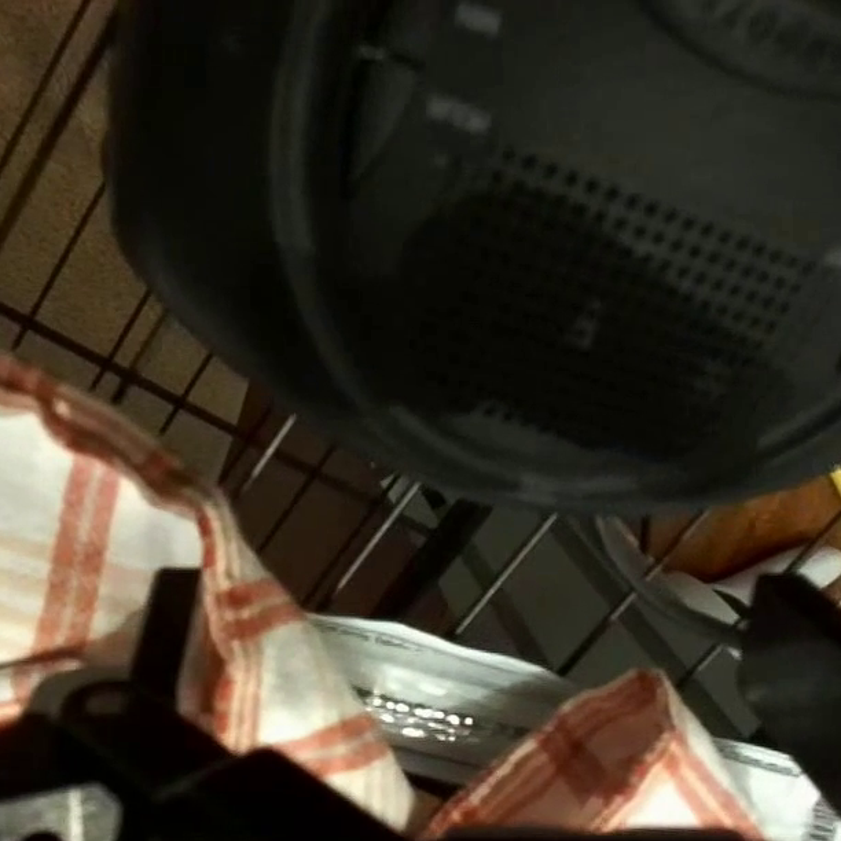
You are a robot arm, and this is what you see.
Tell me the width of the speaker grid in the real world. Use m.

0.034 m.

